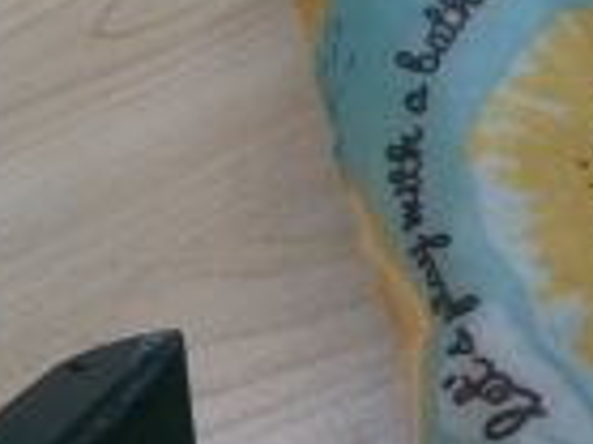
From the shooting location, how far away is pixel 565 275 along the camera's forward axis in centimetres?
8.5

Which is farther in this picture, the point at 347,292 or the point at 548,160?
the point at 347,292

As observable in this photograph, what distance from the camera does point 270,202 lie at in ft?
0.51

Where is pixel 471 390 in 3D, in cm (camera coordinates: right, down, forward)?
(1.6, 1.6, 8.4)

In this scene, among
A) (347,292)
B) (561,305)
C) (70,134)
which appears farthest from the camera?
(70,134)

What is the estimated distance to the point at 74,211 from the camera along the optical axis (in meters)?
0.16

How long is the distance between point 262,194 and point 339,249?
16 millimetres

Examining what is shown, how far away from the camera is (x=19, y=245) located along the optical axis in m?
0.16

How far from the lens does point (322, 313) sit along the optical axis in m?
0.14

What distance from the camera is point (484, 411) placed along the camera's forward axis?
8.3 centimetres

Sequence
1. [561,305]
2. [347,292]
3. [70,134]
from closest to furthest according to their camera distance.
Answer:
[561,305] → [347,292] → [70,134]

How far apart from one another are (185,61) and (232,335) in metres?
0.05

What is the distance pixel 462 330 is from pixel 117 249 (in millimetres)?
82

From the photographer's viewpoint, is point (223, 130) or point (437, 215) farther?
point (223, 130)

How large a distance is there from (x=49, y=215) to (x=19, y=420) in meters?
0.08

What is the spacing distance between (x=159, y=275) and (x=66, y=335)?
0.054ft

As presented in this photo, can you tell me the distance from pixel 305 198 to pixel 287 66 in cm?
2.5

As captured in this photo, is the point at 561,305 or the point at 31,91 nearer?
the point at 561,305

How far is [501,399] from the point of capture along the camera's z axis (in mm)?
82

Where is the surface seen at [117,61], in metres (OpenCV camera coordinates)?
(-0.029, -0.027, 0.171)

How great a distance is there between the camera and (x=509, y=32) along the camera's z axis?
9.7 cm

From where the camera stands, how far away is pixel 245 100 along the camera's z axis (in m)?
0.16

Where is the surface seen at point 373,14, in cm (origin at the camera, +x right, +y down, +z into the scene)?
(0.9, -2.3, 10.8)
